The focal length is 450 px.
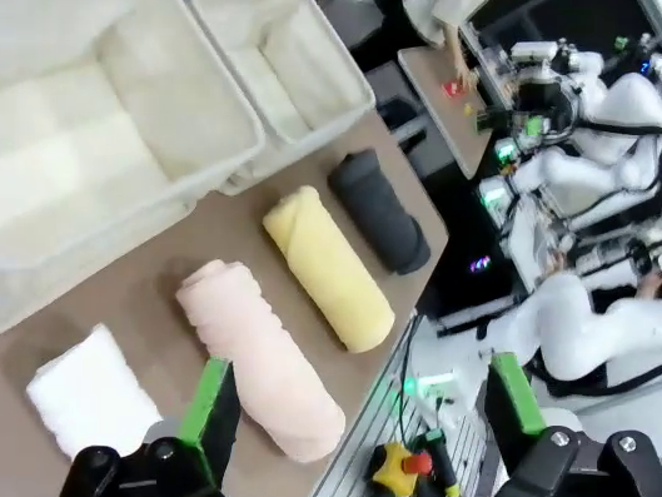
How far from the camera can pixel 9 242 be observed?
303mm

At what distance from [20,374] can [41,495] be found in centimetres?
9.2

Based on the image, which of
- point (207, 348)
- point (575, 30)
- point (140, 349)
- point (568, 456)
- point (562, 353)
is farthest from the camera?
point (575, 30)

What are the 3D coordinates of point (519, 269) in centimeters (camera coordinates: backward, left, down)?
(-190.6, -84.1, 9.7)

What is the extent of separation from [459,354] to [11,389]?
805 mm

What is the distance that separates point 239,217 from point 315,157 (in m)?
0.224

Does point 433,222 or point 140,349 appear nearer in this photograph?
point 140,349

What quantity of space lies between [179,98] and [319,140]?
0.213 metres

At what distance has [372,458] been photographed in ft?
2.466

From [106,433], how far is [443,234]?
2.798 feet

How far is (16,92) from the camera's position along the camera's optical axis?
1.120 ft

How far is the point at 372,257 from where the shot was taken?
71.8 cm

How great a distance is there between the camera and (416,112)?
181.9 centimetres

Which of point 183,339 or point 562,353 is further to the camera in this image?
point 562,353

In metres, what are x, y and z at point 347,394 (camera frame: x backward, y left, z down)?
(-0.550, -0.019, 0.183)

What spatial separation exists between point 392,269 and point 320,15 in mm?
420

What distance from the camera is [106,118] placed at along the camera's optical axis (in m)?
0.418

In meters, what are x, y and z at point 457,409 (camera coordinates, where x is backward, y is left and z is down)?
(-0.933, -0.275, 0.357)

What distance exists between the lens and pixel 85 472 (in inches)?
3.24

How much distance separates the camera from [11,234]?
12.05 inches

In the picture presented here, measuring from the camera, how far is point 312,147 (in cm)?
58.5

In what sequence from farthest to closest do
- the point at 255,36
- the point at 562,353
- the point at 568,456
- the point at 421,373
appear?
the point at 421,373 > the point at 562,353 > the point at 255,36 > the point at 568,456

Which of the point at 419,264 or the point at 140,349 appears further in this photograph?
the point at 419,264
